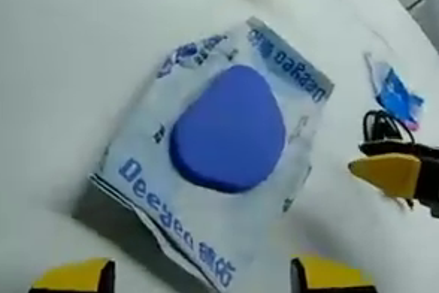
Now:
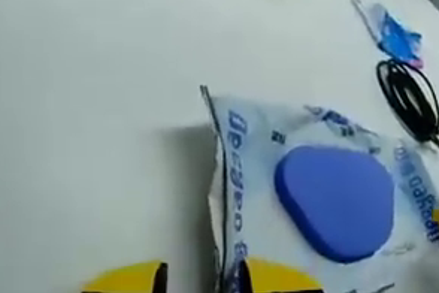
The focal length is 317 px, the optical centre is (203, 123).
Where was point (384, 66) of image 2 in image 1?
[373, 115]
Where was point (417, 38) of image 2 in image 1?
[418, 101]
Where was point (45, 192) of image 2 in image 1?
[48, 106]
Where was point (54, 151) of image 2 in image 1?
[64, 81]
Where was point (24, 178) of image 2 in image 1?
[36, 92]
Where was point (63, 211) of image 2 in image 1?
[56, 123]
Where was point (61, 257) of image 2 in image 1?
[42, 153]
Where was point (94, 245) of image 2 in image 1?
[69, 154]
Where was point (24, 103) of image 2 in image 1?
[54, 43]
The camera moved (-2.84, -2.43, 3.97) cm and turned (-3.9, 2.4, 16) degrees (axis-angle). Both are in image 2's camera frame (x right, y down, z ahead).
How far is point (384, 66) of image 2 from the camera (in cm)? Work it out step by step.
Same point in image 1: (373, 115)
Lens distortion: too large to triangulate
Estimated depth ≈ 34.6 cm
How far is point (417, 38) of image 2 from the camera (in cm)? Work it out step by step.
Same point in image 1: (418, 101)
Lens distortion: too large to triangulate
Estimated depth ≈ 42.6 cm
